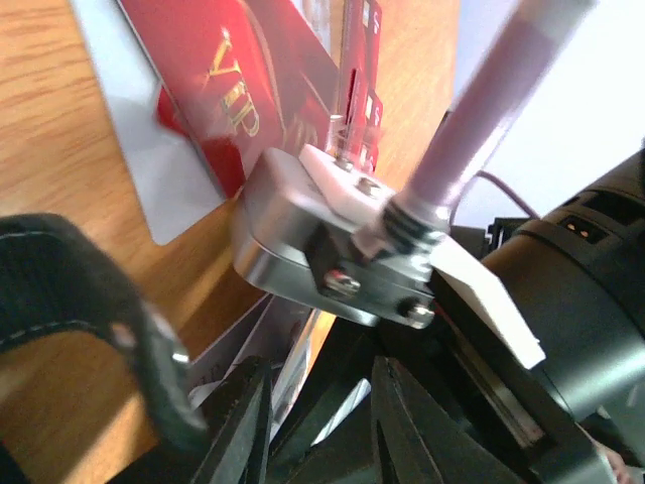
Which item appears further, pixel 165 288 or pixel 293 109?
pixel 293 109

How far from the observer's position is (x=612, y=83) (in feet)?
1.71

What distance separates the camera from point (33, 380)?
0.07m

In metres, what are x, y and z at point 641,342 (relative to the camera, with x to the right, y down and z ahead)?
(0.087, 0.028, 0.105)

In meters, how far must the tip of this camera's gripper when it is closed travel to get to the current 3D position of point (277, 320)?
0.06

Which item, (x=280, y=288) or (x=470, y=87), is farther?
(x=280, y=288)

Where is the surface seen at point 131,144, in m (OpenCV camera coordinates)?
(-0.039, -0.020, 0.082)

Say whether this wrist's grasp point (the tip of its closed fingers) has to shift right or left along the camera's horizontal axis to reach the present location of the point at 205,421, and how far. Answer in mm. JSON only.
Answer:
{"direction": "left", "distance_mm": 19}

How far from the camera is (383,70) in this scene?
23.8cm

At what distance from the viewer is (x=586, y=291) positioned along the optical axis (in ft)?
0.36

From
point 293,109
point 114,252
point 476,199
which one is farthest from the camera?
point 476,199

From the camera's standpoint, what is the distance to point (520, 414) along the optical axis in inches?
3.52

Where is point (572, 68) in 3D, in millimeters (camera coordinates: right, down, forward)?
(342, -230, 526)

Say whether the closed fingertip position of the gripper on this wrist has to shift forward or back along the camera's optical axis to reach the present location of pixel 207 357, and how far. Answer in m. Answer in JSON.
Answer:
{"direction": "forward", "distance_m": 0.020}

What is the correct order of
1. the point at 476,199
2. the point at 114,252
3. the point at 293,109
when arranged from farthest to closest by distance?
1. the point at 476,199
2. the point at 293,109
3. the point at 114,252

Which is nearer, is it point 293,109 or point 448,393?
point 448,393

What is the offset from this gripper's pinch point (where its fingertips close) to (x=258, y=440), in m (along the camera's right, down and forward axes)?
(-0.013, 0.006, -0.017)

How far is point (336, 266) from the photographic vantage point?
72 mm

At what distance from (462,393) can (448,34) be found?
1.541 ft

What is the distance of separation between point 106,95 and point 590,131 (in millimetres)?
666

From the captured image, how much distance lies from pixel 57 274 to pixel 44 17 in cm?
4.2

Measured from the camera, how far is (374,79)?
225 millimetres

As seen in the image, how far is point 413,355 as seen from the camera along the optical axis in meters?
0.11

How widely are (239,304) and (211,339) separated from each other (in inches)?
0.61

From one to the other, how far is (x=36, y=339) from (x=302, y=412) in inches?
1.94

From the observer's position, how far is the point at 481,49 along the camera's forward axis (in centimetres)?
54.2

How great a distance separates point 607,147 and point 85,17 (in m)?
0.69
